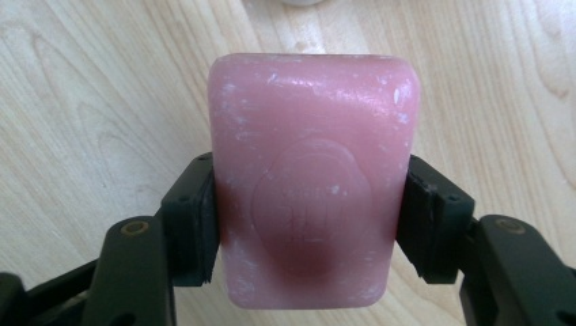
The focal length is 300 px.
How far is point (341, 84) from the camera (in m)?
0.061
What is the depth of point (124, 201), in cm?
14.3
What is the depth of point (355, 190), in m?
0.071
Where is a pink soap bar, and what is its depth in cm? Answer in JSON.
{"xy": [313, 113], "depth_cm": 6.3}
